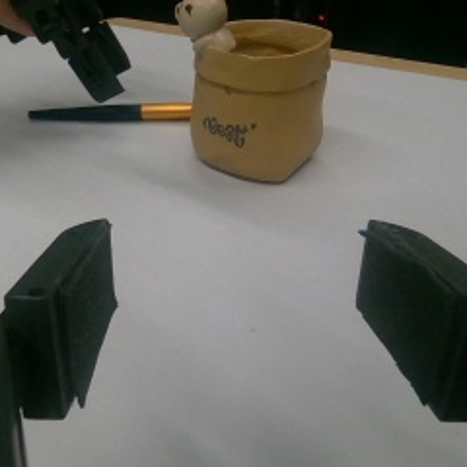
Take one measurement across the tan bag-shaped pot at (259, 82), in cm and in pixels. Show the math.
True span ≈ 7.4 cm
Opposite edges: (195, 92), (321, 106)
Span in pixels = √((321 - 195)² + (106 - 92)²) = 127 px
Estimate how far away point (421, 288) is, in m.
0.079
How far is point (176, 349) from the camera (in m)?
0.173
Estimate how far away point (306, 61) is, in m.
0.217
